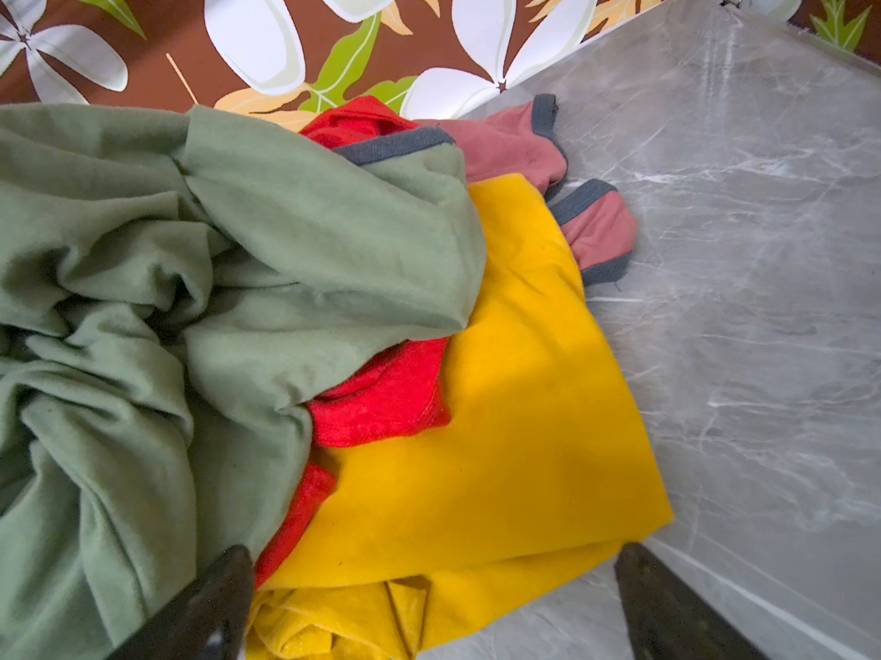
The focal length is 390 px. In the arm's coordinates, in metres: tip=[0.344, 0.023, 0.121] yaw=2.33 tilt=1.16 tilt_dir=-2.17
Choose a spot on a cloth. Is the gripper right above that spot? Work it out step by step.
Cloth: at (138, 277)
Going straight down, the gripper lands at: (530, 608)
Offset right in the picture: about -0.091 m
Offset up in the picture: about 0.087 m
Picture right, in the arm's axes = (cos(yaw), sin(yaw)) = (cos(2.33), sin(2.33)) = (-0.688, 0.725)
Picture up, in the arm's axes = (-sin(yaw), cos(yaw)) = (-0.725, -0.688)
Move = offset right * picture right + offset up * picture up = -0.091 * (-0.688, 0.725) + 0.087 * (-0.725, -0.688) = (0.000, -0.126) m
Goal = tip + move = (0.344, 0.023) + (0.000, -0.126) = (0.344, -0.103) m
Distance to move = sqrt(0.000^2 + (-0.126)^2) = 0.126 m
Lined up (within 0.02 m)? 0.126 >= 0.02, so no
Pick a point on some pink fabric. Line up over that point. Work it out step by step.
Pink fabric: at (601, 231)
Going straight down, the gripper lands at: (530, 608)
Offset right in the picture: about 0.075 m
Offset up in the picture: about 0.175 m
Picture right, in the arm's axes = (cos(yaw), sin(yaw)) = (cos(2.33), sin(2.33)) = (-0.688, 0.725)
Picture up, in the arm's axes = (-sin(yaw), cos(yaw)) = (-0.725, -0.688)
Move = offset right * picture right + offset up * picture up = 0.075 * (-0.688, 0.725) + 0.175 * (-0.725, -0.688) = (-0.178, -0.066) m
Goal = tip + move = (0.344, 0.023) + (-0.178, -0.066) = (0.166, -0.043) m
Distance to move = sqrt((-0.178)^2 + (-0.066)^2) = 0.190 m
Lined up before moving (within 0.02 m)? 0.190 >= 0.02, so no
